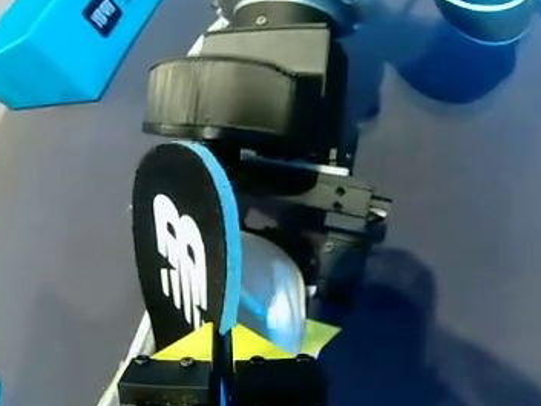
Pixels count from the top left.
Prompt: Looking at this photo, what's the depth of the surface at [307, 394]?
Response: 7.6 centimeters.

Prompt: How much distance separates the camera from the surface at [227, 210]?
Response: 9.9 centimeters.

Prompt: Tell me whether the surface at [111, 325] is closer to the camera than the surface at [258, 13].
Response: Nope.

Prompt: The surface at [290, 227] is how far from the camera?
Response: 24.5 centimeters.

